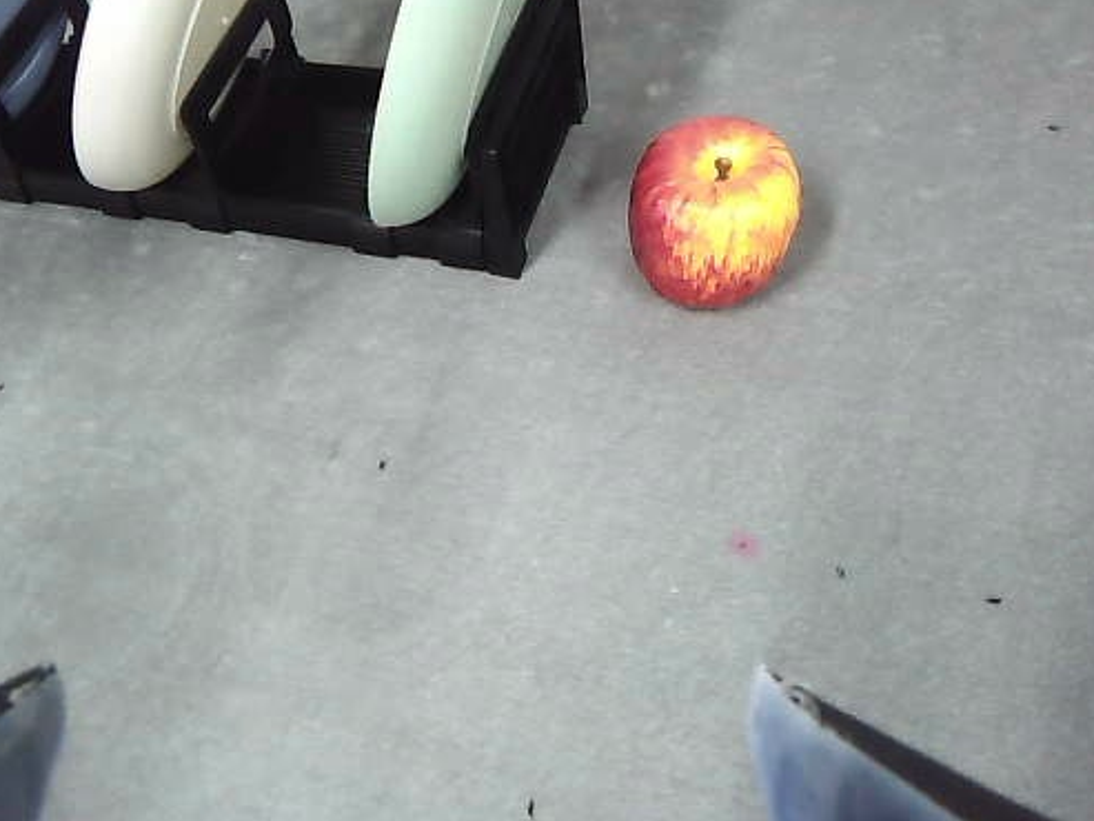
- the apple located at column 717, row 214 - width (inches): 2.7
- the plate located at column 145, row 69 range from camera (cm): 42.0
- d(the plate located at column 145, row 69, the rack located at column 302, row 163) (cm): 13.3
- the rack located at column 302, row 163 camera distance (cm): 54.3
